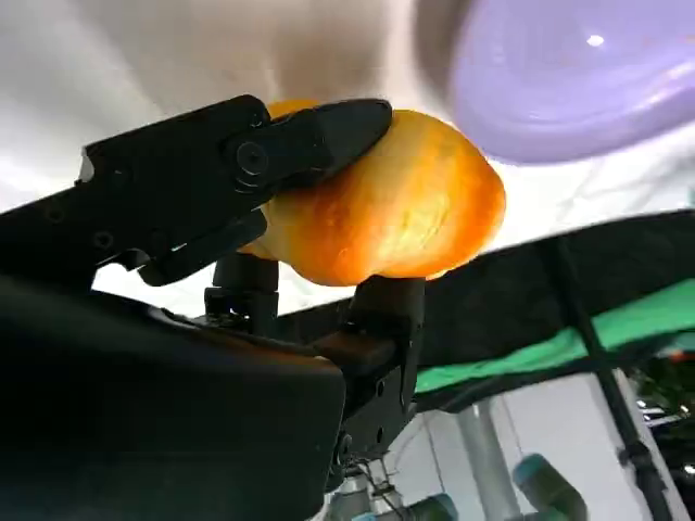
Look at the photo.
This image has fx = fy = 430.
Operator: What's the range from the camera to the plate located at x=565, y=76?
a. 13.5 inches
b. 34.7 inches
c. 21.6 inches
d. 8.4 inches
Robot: d. 8.4 inches
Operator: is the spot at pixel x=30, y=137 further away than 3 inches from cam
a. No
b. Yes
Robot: b. Yes
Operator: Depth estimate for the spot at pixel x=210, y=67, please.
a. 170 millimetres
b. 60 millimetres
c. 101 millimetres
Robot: a. 170 millimetres
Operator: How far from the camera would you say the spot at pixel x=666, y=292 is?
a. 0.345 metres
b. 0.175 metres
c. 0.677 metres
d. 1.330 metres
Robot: c. 0.677 metres
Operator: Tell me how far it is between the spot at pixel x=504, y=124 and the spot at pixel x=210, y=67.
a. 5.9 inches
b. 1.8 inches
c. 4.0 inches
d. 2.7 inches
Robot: a. 5.9 inches
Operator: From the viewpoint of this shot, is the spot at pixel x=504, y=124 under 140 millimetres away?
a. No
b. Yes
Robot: a. No
